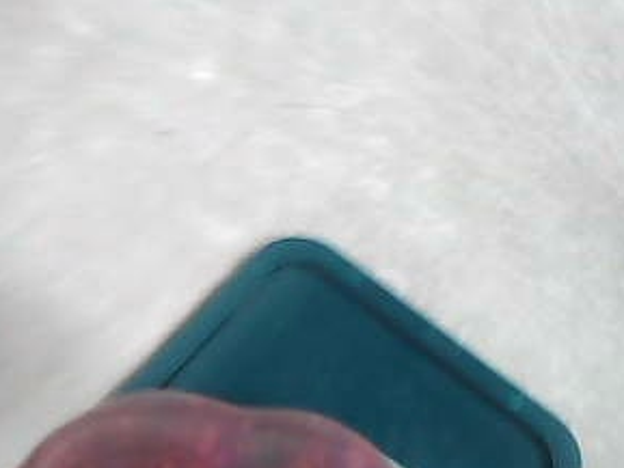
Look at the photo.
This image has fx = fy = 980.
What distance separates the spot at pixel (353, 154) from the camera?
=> About 46.5cm.
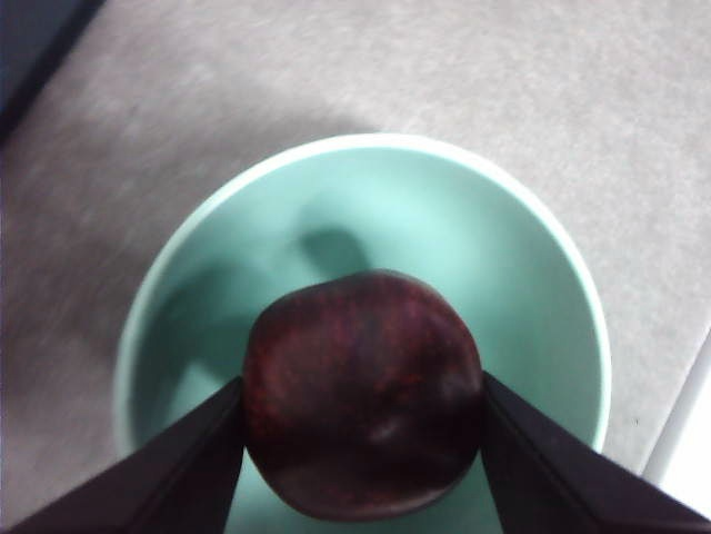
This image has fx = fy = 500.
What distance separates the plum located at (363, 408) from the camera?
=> About 10.1cm.
